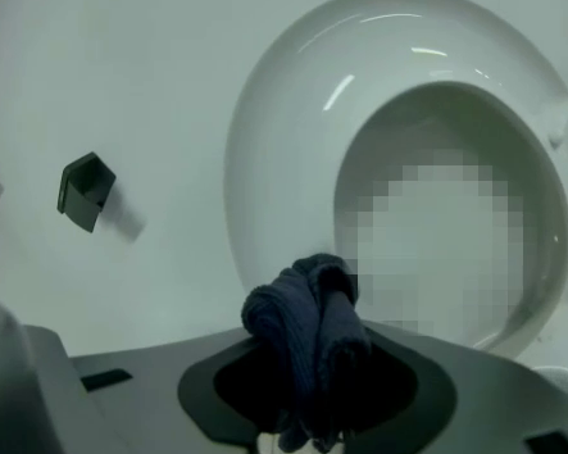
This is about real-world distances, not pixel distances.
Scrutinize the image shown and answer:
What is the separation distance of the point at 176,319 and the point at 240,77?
0.945 m

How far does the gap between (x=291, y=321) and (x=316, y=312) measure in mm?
13

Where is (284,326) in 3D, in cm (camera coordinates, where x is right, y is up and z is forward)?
(-0.1, -4.5, 8.3)

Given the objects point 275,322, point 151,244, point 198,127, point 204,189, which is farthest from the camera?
point 151,244

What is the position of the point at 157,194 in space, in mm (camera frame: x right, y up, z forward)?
(-332, 83, 472)

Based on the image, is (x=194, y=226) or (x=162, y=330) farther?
(x=162, y=330)

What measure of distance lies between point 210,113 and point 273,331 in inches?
16.52

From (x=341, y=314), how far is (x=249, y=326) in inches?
1.72

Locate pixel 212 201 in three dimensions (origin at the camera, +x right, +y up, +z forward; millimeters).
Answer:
(-179, 61, 478)

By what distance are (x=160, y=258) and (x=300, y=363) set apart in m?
0.666

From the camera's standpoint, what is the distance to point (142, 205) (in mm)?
492

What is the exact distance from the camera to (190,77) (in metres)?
0.320

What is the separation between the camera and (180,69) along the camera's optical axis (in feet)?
1.020

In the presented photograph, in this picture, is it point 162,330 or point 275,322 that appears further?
point 162,330

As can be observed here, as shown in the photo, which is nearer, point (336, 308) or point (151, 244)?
point (336, 308)

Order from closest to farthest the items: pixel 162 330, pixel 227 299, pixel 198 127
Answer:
pixel 198 127 → pixel 227 299 → pixel 162 330

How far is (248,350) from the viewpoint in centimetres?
7.5

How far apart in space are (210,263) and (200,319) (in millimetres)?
380

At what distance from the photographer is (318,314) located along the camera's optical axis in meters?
0.088

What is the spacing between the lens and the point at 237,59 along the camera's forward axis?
0.300 meters

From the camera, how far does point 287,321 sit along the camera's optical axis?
83 millimetres

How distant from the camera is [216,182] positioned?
448 mm

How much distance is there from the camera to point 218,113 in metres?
0.361
